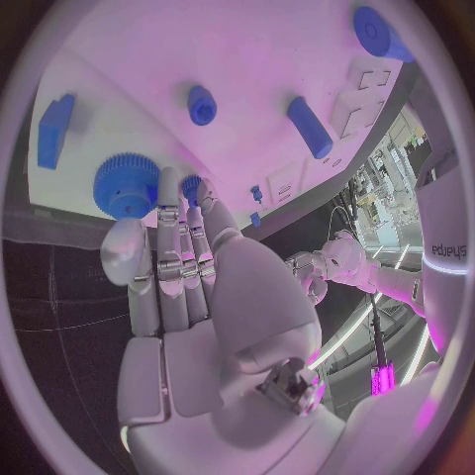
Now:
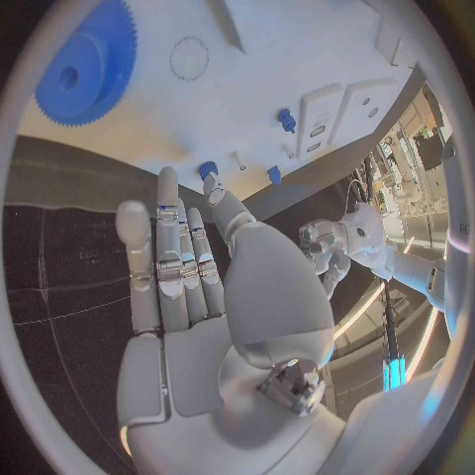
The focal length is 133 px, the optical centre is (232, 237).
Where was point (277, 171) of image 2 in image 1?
[257, 216]
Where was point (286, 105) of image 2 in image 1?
[256, 184]
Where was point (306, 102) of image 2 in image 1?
[269, 180]
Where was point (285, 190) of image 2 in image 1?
[270, 222]
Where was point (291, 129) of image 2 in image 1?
[259, 200]
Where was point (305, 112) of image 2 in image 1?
[270, 185]
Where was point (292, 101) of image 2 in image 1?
[259, 181]
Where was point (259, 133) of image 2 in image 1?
[238, 201]
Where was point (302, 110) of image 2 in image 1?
[268, 184]
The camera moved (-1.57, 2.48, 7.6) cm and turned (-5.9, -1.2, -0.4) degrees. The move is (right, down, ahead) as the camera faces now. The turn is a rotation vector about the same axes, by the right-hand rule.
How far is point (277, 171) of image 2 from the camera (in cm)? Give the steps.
Match in image 1: (257, 216)
Lens distortion: too large to triangulate
Depth ≈ 20.6 cm
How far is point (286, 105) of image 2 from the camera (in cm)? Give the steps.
Match in image 1: (256, 184)
Lens distortion: too large to triangulate
Depth ≈ 10.1 cm
